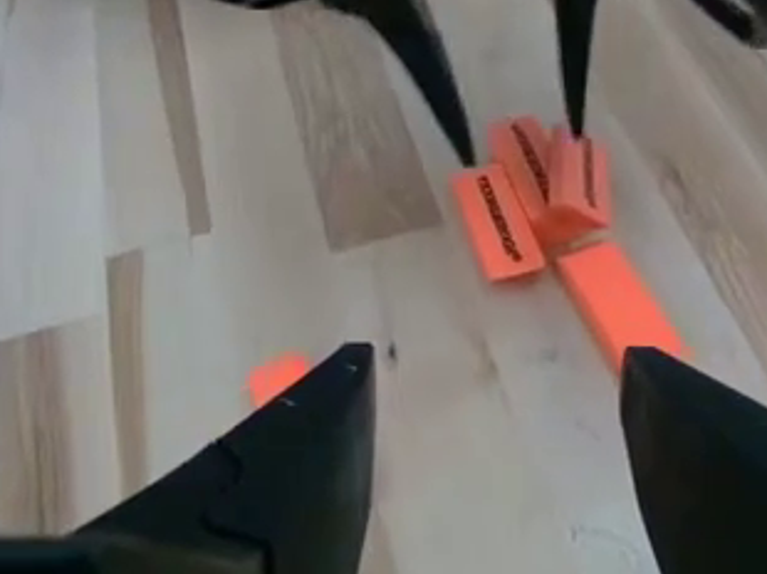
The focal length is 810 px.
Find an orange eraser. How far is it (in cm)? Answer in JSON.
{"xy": [607, 288], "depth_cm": 28.7}
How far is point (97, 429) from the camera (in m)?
0.28
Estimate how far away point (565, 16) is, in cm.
26.8
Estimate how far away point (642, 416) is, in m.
0.10
